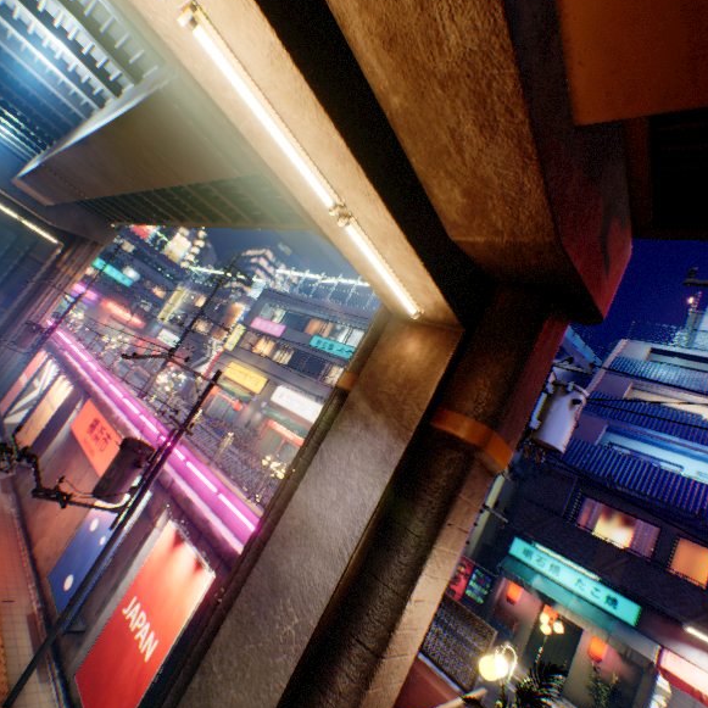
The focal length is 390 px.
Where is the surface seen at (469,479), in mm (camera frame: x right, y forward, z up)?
(1763, 5989, -1915)

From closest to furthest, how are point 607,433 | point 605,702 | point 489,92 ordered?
point 489,92
point 605,702
point 607,433

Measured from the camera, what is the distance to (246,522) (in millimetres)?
10566

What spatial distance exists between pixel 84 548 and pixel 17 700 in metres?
3.67

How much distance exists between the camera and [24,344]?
895 inches

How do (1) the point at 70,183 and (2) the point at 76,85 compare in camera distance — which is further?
(1) the point at 70,183

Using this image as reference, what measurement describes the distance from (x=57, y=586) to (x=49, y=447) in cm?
954

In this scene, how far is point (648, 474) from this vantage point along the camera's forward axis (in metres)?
14.9

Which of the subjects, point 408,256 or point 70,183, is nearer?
point 408,256

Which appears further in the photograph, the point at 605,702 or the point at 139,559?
the point at 605,702

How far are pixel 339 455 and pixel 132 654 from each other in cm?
821

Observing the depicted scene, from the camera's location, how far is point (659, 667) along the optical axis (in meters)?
12.2

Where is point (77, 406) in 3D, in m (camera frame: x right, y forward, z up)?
(-14.27, 19.90, -2.70)

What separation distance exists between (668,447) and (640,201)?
15.5 metres

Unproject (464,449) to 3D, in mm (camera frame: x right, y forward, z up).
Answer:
(1667, 5911, -1432)

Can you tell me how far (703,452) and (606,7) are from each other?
18.1 metres

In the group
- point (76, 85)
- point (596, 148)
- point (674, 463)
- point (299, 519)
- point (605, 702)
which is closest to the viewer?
point (596, 148)

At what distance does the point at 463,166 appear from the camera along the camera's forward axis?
165 inches

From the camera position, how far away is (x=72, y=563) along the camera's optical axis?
495 inches

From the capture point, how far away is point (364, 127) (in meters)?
3.97

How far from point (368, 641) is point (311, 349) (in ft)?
80.1

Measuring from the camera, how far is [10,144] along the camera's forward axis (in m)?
21.9

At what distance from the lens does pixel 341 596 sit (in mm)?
5675
